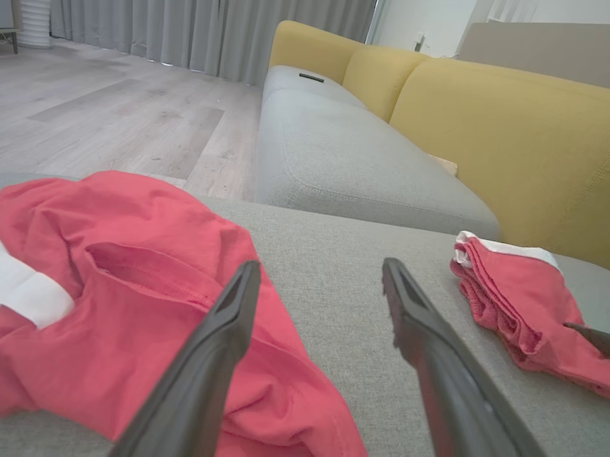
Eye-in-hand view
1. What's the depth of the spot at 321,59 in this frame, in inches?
101.0 in
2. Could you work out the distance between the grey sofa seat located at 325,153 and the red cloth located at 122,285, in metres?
0.592 m
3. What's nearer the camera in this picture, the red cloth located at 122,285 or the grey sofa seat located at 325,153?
The red cloth
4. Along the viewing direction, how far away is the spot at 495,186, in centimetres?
82.1 cm
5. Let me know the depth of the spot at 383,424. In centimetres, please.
18.1 cm
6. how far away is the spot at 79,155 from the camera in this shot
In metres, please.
1.152 m
